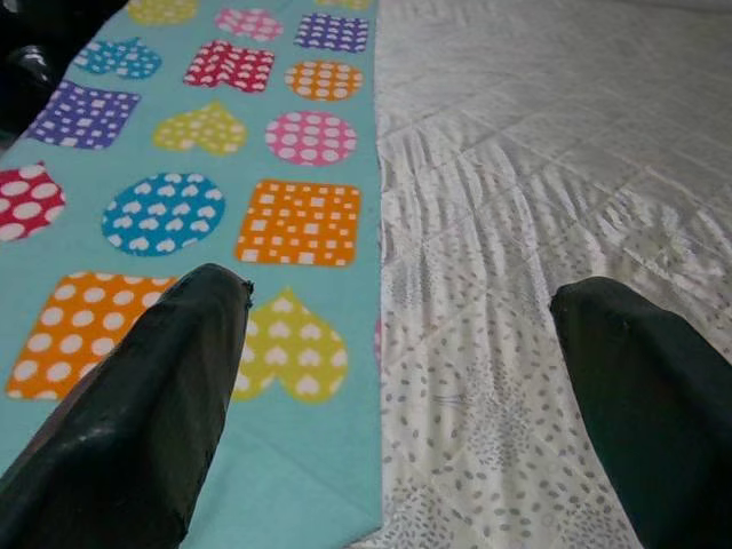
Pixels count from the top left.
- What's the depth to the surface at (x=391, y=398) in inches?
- Around 16.4 in.
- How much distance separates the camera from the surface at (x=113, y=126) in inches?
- Around 24.8 in.
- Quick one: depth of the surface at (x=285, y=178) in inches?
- Around 23.4 in.
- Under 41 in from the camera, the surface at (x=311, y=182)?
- Yes.
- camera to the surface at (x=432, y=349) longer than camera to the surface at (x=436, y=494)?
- Yes.
